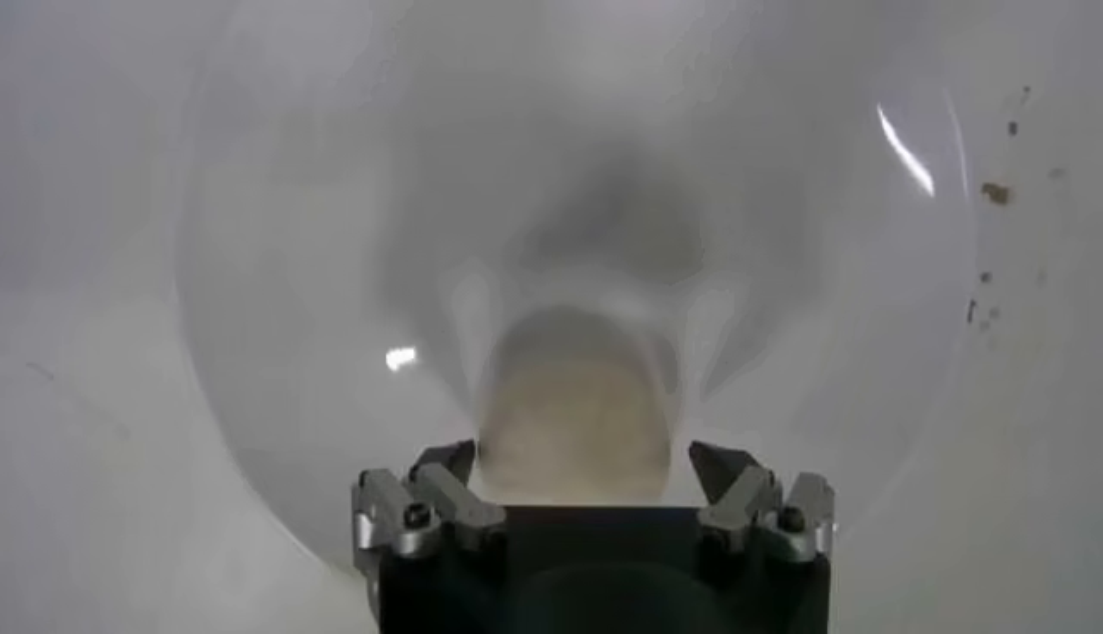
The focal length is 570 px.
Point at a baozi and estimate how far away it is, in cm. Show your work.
Location: (573, 404)
Edges: (481, 431), (667, 431)
Size in the image = 667 - 481 = 186 px
Actual size ≈ 8.3 cm
Depth = focal length * actual size / size in the image = 570 * 8.3 / 186 = 25.4 cm
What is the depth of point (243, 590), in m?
0.25
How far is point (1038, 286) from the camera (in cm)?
26.8
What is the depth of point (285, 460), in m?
0.23
